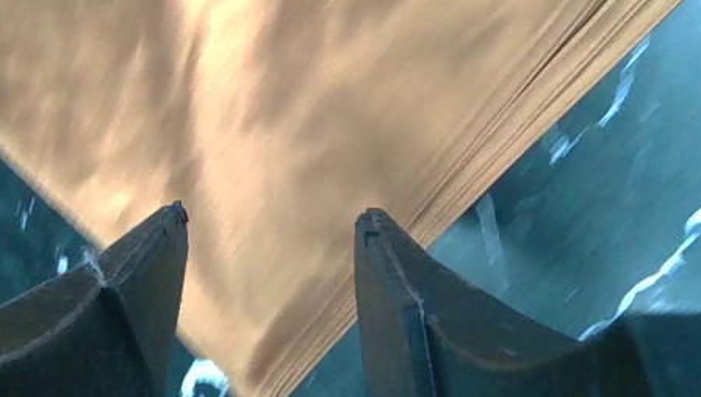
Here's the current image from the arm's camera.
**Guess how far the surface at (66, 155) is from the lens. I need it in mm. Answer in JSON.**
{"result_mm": 252}

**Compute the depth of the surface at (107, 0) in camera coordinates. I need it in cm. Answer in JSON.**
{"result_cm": 22.9}

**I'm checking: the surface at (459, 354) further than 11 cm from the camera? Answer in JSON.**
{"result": false}

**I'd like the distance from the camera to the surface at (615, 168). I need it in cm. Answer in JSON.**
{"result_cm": 19.2}

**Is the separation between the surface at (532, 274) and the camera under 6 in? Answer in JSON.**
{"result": false}

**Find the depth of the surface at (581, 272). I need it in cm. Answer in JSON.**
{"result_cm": 20.3}

